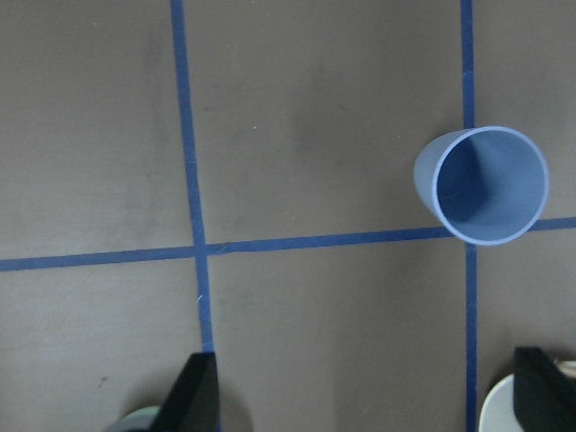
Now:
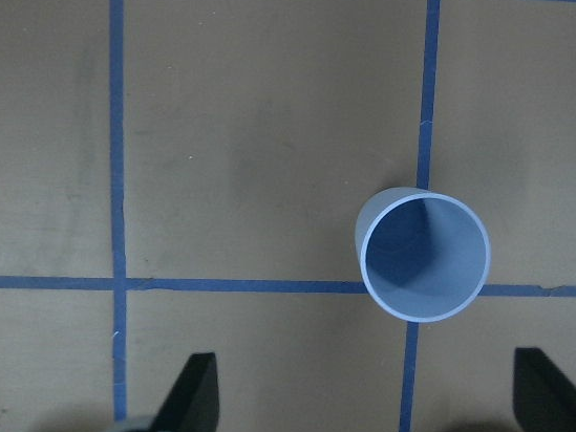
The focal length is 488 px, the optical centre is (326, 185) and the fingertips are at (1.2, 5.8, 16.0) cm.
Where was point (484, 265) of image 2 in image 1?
[543, 189]
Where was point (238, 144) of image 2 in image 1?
[297, 111]
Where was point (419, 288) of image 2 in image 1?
[482, 221]
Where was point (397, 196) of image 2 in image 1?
[457, 135]
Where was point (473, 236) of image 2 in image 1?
[530, 163]
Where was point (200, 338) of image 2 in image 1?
[277, 294]
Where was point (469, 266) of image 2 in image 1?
[528, 193]
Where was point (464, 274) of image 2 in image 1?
[524, 200]
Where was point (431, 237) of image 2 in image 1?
[484, 177]
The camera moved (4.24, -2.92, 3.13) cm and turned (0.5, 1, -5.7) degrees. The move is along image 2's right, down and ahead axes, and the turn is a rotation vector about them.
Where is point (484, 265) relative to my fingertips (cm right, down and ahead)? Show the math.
In image 1: (543, 189)
Lens distortion: small
Corrected for the turn = (543, 189) rotated by (-0.5, -1, 5.7) degrees = (531, 214)
Shift in y = 214 - 265 = -51 px
Pixels from centre = 214 - 185 = 29 px
Depth = (focal length · move down - pixels from centre · move ahead) / shift = (488 · (-2.92) - 29 · 3.13) / (-51) = (-1424.96 - 90.77) / (-51) = -1515.73 / (-51) = 29.7 cm
Right of the camera = (x - centre x) · depth / focal length = (484 - 326) · 29.7 / 488 = 9.6 cm
Down from the camera = (y - centre y) · depth / focal length = (265 - 185) · 29.7 / 488 = 4.9 cm
From the fingertips = (right, down, depth) - fingertips = (9.6, 4.9, 29.7) - (1.2, 5.8, 16.0) = (8.4, -0.9, 13.7) cm
Between the fingers? no
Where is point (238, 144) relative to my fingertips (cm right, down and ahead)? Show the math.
In image 1: (297, 111)
Lens distortion: small
Corrected for the turn = (297, 111) rotated by (-0.5, -1, 5.7) degrees = (296, 112)
Shift in x = 296 - 238 = 58 px
Pixels from centre = 296 - 326 = -30 px
Depth = (focal length · move right - pixels from centre · move ahead) / shift = (488 · 4.24 - (-30) · 3.13) / 58 = (2069.12 - (-93.9)) / 58 = 2163.02 / 58 = 37.3 cm
Right of the camera = (x - centre x) · depth / focal length = (238 - 326) · 37.3 / 488 = -6.7 cm
Down from the camera = (y - centre y) · depth / focal length = (144 - 185) · 37.3 / 488 = -3.1 cm
From the fingertips = (right, down, depth) - fingertips = (-6.7, -3.1, 37.3) - (1.2, 5.8, 16.0) = (-7.9, -8.9, 21.3) cm
Between the fingers? no
